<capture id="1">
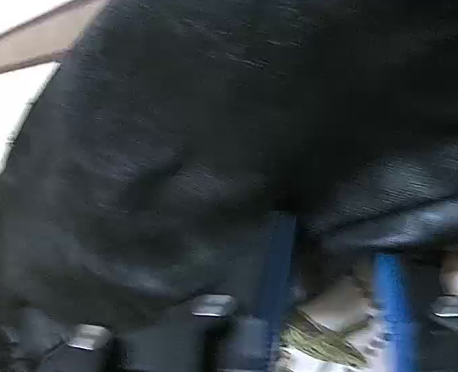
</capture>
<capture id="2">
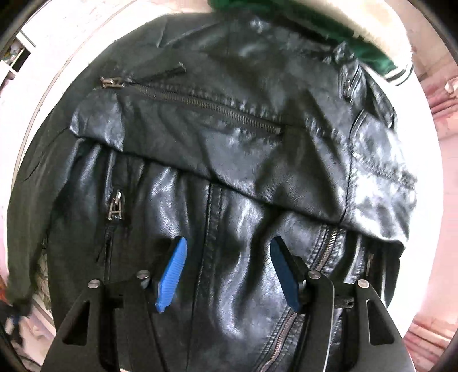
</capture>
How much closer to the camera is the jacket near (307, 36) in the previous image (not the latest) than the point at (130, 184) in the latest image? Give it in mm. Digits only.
42
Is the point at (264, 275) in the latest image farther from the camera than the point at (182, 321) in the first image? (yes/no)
yes
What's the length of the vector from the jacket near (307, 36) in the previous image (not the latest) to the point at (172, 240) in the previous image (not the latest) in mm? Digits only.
80
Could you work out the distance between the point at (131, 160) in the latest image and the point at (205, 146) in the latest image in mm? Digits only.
67
